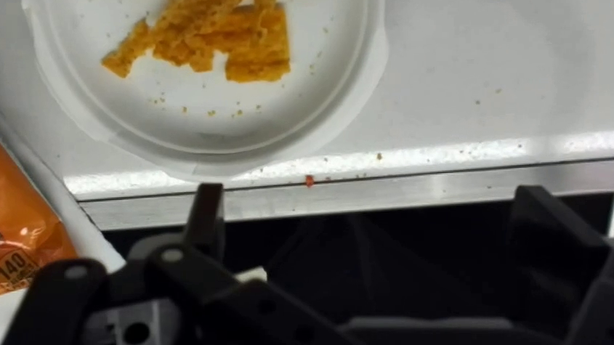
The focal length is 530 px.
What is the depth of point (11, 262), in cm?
24.7
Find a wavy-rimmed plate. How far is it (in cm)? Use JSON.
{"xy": [305, 104], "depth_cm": 23.3}
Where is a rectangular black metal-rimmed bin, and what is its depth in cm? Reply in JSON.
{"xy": [450, 189], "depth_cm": 25.5}
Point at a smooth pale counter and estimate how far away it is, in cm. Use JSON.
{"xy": [472, 31], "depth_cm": 22.2}
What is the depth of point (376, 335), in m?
0.09
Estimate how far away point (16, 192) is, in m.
0.24
